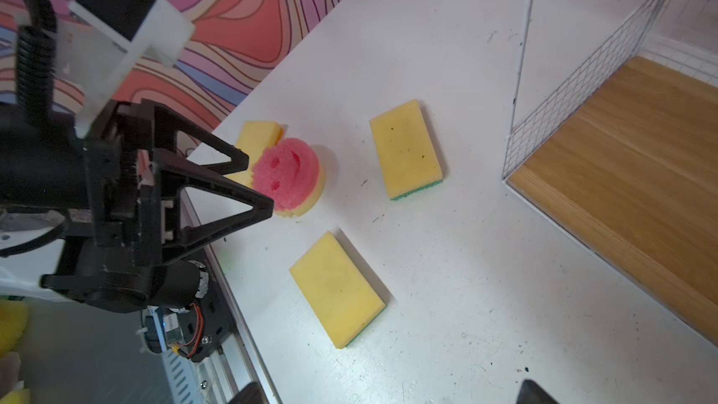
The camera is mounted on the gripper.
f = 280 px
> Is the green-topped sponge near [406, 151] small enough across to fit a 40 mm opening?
no
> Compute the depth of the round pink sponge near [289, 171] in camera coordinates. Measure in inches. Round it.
about 15 in
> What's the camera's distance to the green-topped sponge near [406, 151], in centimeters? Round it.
about 36 cm
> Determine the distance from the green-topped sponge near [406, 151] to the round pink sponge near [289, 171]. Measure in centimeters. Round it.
about 16 cm
